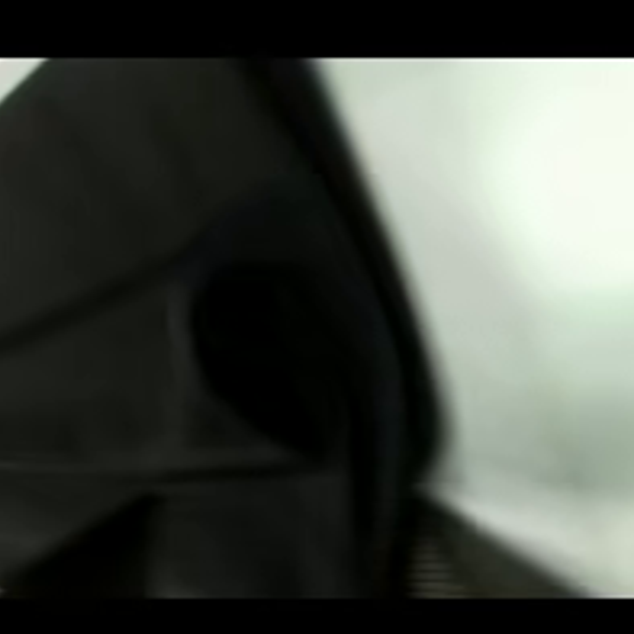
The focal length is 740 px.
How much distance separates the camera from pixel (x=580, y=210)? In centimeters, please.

about 12.2 cm

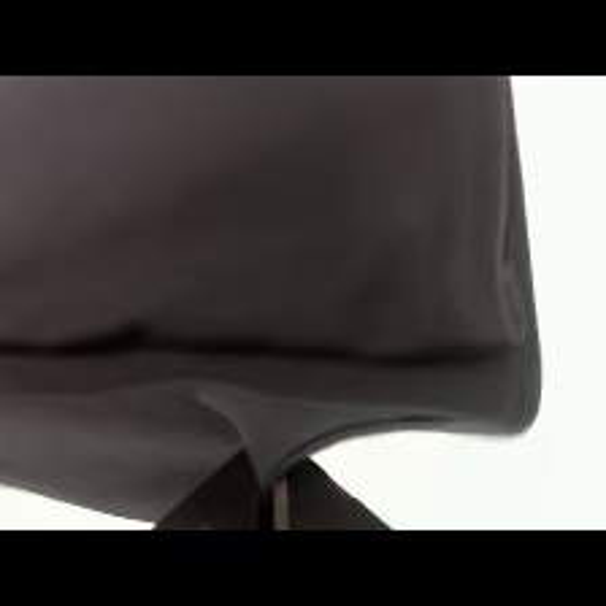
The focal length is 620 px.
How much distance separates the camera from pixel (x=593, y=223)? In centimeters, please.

about 20.9 cm

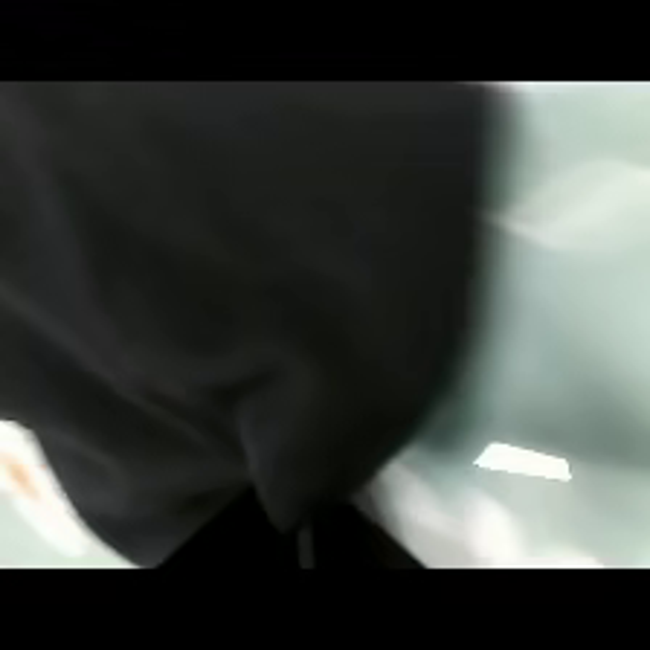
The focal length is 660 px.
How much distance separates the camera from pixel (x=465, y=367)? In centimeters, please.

about 14.2 cm

